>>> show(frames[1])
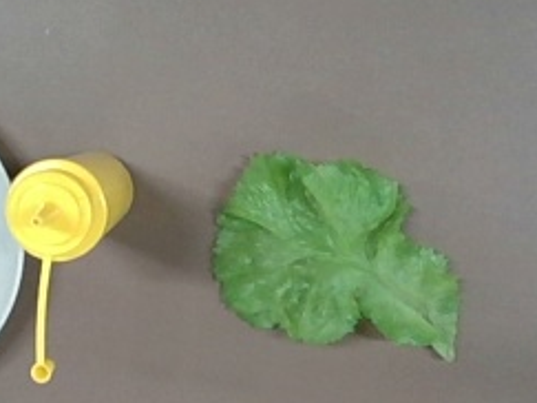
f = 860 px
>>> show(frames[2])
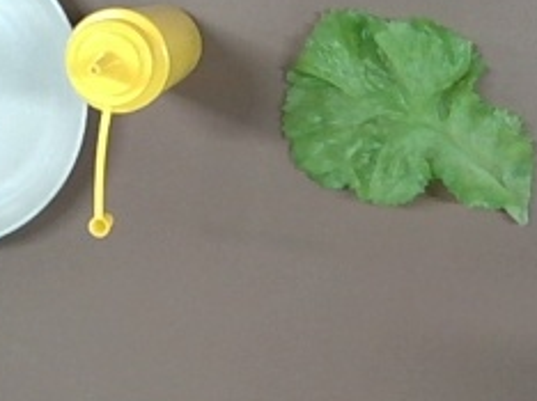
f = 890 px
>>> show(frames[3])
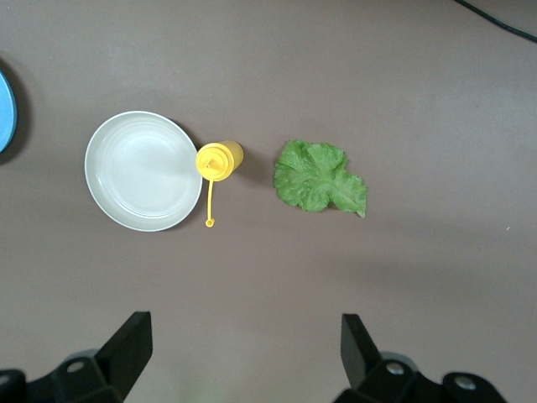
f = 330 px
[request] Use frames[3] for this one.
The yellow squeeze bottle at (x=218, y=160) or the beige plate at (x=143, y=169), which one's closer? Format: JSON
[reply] {"value": "yellow squeeze bottle"}
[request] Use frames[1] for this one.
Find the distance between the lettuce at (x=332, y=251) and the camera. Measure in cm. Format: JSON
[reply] {"value_cm": 52.3}
